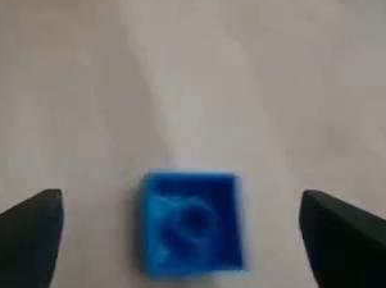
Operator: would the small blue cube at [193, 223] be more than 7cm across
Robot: no
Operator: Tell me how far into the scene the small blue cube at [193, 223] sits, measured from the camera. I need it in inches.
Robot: Its depth is about 5.4in.
